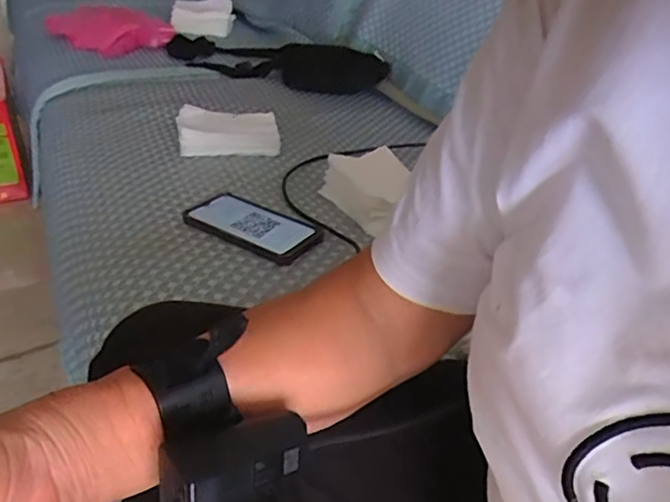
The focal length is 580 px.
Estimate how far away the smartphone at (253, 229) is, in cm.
68.1
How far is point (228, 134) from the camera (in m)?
0.874
